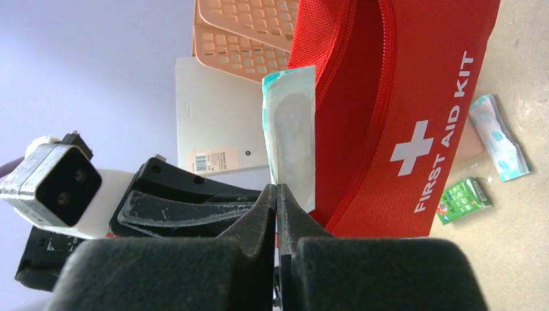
Going by depth from the camera, is the spot at (270,225) the nearer one relative to the spot at (133,155)? Reply YES or NO.

YES

From the camera, how far is the spot at (76,24)? Measure in cm. A rough figure will do. Just the number.

55

How far away does the spot at (107,230) sit from the point where this was shot? Measure in cm. A rough figure will do. Just the number.

19

Estimate how far the spot at (133,155) lies from the spot at (270,225) in the physical scene. Measure in cm. A rough figure will do. Just the number.

65

